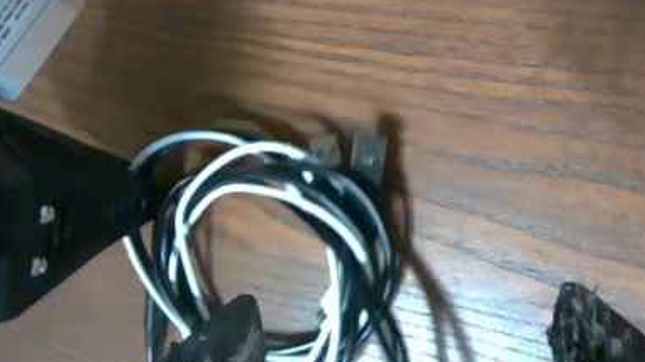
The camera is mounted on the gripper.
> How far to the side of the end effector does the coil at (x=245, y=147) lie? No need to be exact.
Seen from the wrist camera, the coil at (x=245, y=147) is offset from the fingertips by 6 cm to the left.
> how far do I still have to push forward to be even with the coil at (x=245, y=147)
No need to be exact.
Counting only the direction the gripper points, the coil at (x=245, y=147) is ahead of the jaw tips by 13 cm.
